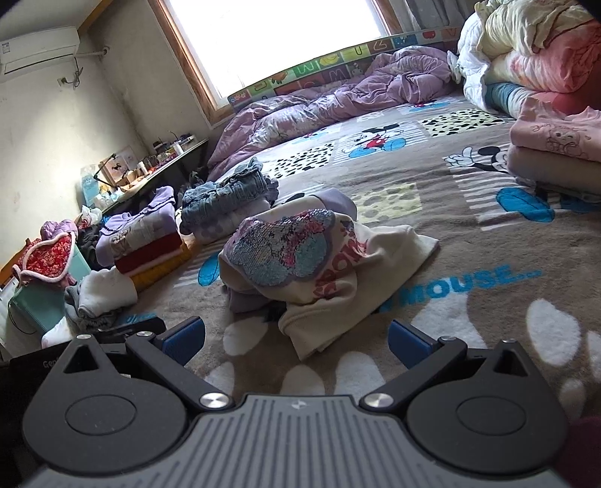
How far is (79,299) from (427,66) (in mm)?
1714

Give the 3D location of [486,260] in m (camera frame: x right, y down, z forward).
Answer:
(0.237, 0.009, 0.294)

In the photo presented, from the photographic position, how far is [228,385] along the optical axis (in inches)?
12.29

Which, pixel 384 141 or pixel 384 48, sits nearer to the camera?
pixel 384 141

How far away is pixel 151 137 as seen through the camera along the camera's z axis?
2.061m

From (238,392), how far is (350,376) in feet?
0.442

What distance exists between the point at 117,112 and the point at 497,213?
2668mm

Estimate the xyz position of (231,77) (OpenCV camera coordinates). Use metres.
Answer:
(-0.477, -1.287, 1.724)

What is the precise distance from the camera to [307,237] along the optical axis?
1.085 feet

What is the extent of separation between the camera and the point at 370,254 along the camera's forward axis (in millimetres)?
323

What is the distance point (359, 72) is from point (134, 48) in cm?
183.4

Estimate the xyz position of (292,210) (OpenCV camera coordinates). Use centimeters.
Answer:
(-0.6, -5.6, 35.9)

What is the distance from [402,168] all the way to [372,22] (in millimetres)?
1522

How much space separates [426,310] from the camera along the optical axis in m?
0.286

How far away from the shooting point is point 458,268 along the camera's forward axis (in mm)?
307

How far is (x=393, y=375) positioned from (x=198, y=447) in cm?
24.5

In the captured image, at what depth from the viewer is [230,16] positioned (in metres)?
1.430

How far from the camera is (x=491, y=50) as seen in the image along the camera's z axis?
0.559m

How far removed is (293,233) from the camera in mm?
327

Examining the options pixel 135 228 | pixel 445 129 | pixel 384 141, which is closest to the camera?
pixel 135 228

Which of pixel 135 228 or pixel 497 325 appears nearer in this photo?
pixel 497 325

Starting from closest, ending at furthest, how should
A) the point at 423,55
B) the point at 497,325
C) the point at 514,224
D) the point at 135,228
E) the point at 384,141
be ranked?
the point at 497,325, the point at 514,224, the point at 135,228, the point at 384,141, the point at 423,55

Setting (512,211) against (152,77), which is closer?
(512,211)
